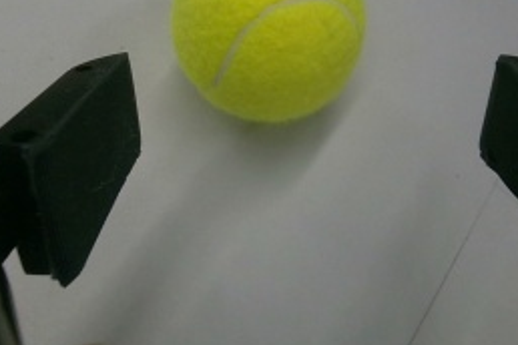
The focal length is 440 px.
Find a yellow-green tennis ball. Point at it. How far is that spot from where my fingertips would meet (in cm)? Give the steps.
Where the fingertips would meet: at (302, 97), depth ≈ 10.8 cm
Yellow-green tennis ball: at (270, 11), depth ≈ 12.4 cm
Forward = object depth - fingertip depth = 12.4 - 10.8 = 1.6 cm
Right of the fingertips ≈ -0.8 cm
Down from the fingertips ≈ -2.5 cm
Distance = √(forward² + right² + down²) = √(1.6² + (-0.8)² + (-2.5)²) = 3.1 cm
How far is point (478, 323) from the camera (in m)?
0.16
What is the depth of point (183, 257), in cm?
14.8
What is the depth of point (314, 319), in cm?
14.9
